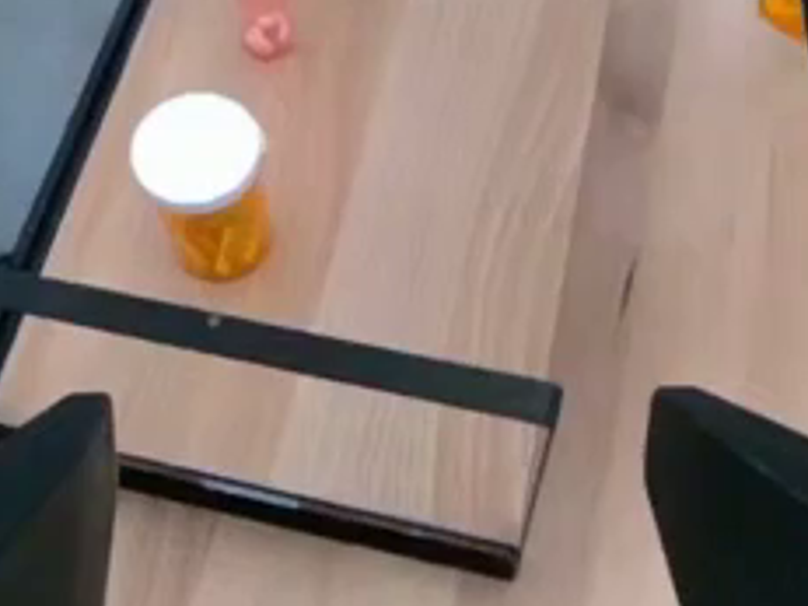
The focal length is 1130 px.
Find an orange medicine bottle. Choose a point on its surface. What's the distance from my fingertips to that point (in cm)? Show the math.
Where the fingertips would meet: pixel (408, 431), depth ≈ 10.9 cm
Orange medicine bottle: pixel (201, 138), depth ≈ 38.6 cm
Forward = object depth - fingertip depth = 38.6 - 10.9 = 27.7 cm
Right of the fingertips ≈ -4.4 cm
Down from the fingertips ≈ -5.3 cm
Straight-line distance = √(forward² + right² + down²) = √(27.7² + (-4.4)² + (-5.3)²) = 28.5 cm
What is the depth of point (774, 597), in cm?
8.8
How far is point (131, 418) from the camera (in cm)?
41.3
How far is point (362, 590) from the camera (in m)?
0.42
